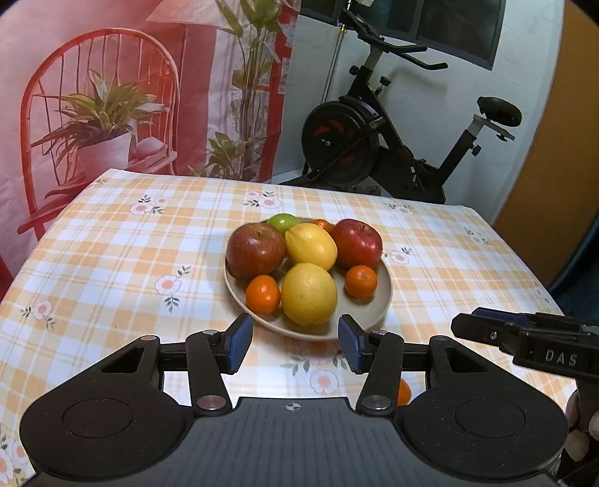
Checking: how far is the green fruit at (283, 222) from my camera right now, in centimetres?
~33.8 cm
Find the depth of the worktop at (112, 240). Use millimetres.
~328 mm
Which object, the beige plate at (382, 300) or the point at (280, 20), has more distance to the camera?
the point at (280, 20)
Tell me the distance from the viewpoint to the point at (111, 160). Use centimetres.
~50.2 cm
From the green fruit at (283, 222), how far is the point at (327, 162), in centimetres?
~122.5 cm
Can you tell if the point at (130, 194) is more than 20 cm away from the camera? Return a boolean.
true
